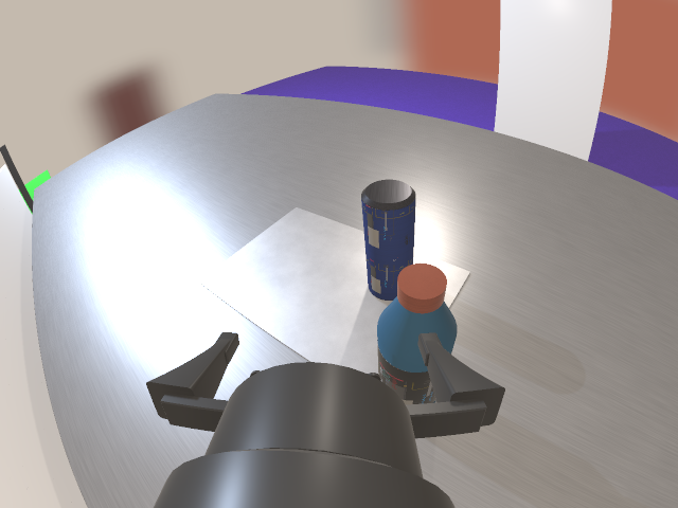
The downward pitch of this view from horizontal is 41 degrees.
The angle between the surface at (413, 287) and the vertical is 90 degrees.
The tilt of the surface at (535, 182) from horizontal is 0 degrees.
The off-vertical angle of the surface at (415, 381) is 0 degrees.
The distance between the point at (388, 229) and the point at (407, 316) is 12.7 cm.
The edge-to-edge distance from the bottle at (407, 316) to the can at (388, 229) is 8.5 cm.
